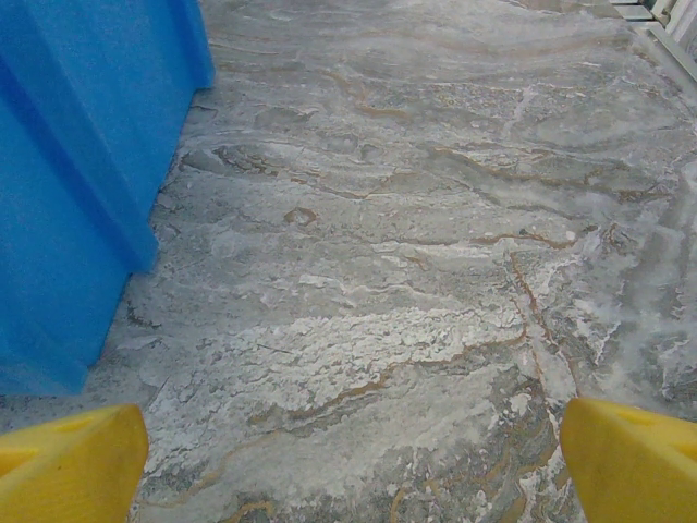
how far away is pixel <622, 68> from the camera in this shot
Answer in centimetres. 27.5 cm or so.
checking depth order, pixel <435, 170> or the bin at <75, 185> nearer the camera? Looks like the bin at <75, 185>.
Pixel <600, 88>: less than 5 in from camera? No.
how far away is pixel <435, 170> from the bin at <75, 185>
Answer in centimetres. Somewhere around 15.7 cm.
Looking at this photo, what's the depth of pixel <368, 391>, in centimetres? I'd estimate 15.1 cm.
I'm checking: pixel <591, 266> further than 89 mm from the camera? Yes.
